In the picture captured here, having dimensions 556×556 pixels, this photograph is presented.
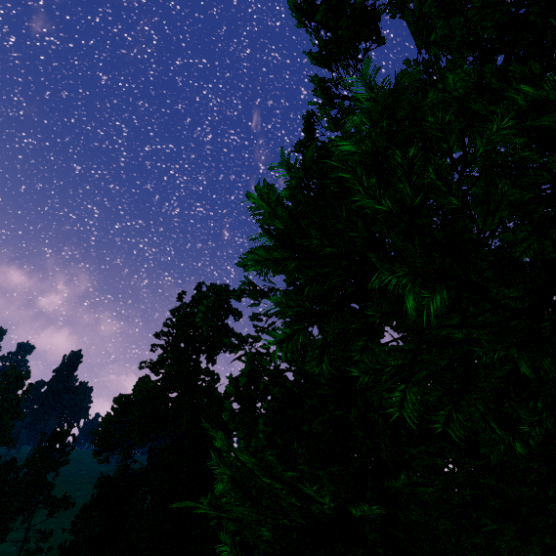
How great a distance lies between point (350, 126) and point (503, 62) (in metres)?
26.3

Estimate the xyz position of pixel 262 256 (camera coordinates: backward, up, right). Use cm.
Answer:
(-291, 19, -15)

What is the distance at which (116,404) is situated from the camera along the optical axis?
1375 inches

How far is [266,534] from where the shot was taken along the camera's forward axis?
124 inches

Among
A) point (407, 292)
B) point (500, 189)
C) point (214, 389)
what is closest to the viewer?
point (407, 292)

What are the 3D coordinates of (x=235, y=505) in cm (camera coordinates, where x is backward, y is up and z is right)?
(-232, -174, -32)

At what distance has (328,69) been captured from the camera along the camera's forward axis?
12607 mm

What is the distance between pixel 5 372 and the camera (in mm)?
71563

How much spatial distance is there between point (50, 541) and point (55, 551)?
458cm

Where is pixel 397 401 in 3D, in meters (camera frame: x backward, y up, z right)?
(-2.19, -0.89, 0.85)

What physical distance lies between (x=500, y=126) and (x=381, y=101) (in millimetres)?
1025

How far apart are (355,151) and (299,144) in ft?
58.4

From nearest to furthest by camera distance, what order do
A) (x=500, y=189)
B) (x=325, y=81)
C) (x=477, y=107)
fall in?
(x=500, y=189)
(x=477, y=107)
(x=325, y=81)

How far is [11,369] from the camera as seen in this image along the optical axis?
72.5 metres

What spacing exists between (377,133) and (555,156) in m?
3.48

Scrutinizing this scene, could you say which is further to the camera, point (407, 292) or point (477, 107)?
point (477, 107)

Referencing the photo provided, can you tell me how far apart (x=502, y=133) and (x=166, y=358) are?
4473cm

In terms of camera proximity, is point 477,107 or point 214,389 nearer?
point 477,107

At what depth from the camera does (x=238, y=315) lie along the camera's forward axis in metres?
51.5

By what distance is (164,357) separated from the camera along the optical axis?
42021mm

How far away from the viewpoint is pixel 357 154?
101 inches

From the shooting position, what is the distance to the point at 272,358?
25.2 feet
